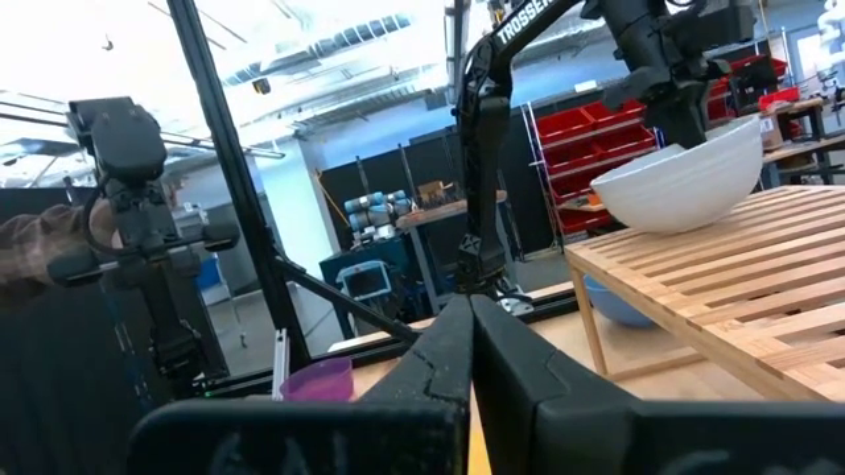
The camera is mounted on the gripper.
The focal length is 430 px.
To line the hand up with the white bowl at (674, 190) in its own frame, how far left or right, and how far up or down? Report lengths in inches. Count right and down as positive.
[7.6, 1.2]
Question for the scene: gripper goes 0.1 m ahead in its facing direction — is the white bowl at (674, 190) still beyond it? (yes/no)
yes
